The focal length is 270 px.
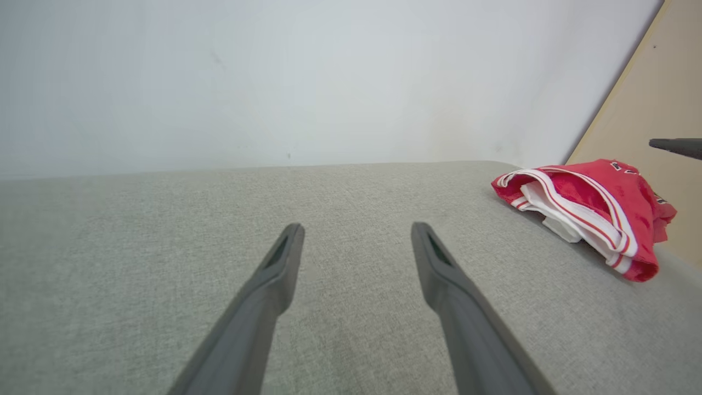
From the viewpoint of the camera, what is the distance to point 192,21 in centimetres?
39.7

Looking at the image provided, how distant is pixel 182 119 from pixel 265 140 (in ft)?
0.50

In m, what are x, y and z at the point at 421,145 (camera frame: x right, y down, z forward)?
(0.204, -0.129, 0.758)

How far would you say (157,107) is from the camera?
0.44 meters

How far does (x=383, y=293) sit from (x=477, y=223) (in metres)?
0.15

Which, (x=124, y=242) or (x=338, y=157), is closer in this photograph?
(x=124, y=242)

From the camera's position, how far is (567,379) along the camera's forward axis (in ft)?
0.50

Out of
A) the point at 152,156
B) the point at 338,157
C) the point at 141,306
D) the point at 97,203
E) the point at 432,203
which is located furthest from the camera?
the point at 338,157

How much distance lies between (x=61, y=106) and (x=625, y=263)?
73.9 centimetres

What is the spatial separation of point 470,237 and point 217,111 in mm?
470

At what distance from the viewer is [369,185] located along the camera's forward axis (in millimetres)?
307

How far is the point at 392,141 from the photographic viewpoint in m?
0.71

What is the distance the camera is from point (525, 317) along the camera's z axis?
184mm

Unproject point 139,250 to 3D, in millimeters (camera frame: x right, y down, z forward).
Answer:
(-140, 40, 174)

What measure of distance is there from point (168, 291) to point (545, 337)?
0.24 m

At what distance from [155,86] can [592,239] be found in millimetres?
624

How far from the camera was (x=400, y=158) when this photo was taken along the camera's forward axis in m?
0.75

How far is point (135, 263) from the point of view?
0.539ft

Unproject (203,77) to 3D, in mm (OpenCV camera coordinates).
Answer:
(-249, -193, 447)

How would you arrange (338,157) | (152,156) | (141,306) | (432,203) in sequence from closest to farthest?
(141,306) → (432,203) → (152,156) → (338,157)

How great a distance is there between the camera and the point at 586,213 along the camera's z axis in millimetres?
270

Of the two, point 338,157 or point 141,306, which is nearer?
point 141,306

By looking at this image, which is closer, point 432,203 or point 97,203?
point 97,203
